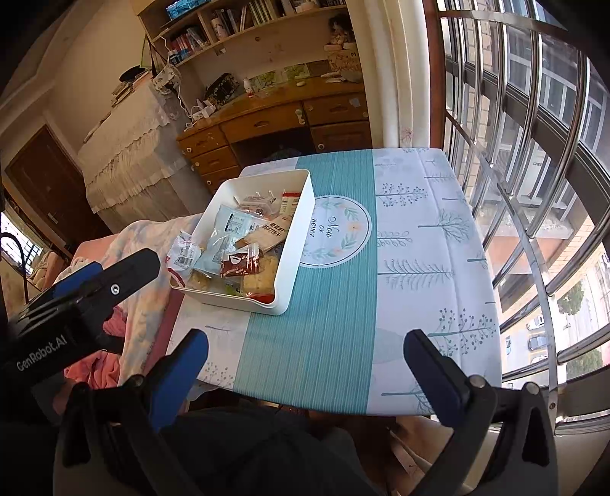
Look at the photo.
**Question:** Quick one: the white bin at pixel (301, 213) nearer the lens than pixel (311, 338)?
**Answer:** no

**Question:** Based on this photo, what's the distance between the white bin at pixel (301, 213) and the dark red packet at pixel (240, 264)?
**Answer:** ~15.4 cm

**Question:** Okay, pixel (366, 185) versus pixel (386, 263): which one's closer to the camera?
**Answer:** Pixel (386, 263) is the nearer one.

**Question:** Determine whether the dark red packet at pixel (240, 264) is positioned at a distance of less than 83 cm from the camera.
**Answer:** yes

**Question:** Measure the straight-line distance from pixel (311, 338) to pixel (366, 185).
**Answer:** roughly 38.7 cm

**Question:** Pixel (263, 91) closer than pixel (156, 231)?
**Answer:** no

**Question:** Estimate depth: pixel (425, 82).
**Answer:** Close to 38.6 cm.

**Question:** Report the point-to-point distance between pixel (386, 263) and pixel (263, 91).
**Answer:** The distance is about 138.8 cm.

